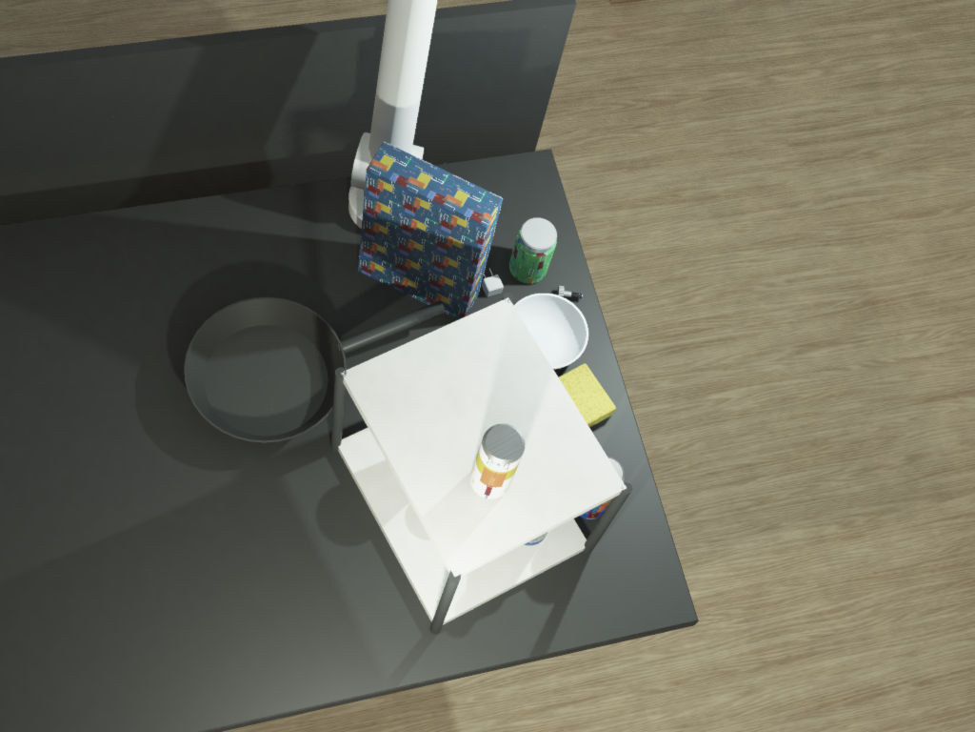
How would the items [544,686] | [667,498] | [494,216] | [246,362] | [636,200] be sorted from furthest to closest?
1. [636,200]
2. [667,498]
3. [544,686]
4. [246,362]
5. [494,216]

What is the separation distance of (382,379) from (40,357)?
58.3 cm

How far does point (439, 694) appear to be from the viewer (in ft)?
8.803

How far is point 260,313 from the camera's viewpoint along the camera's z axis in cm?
205.6

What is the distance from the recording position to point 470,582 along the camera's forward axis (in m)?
1.924

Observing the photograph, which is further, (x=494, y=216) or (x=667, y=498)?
(x=667, y=498)

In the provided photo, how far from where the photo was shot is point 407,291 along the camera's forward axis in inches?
83.37

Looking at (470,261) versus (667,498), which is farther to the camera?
(667,498)

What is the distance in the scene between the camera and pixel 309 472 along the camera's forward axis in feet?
6.500

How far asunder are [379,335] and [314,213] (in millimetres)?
270

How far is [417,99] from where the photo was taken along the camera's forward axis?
6.382ft

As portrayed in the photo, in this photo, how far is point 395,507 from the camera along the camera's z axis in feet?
6.422

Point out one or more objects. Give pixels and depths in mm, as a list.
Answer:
- jar [533,250]: 2069 mm
- pan [273,366]: 2042 mm

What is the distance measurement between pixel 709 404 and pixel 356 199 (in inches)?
47.12

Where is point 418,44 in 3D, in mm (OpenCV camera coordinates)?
(-96, -446, 1847)

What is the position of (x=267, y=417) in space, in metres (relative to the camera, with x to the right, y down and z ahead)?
(-0.332, 0.078, 2.005)

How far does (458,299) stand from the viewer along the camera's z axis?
2.066m

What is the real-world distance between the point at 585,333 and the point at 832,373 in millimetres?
1213
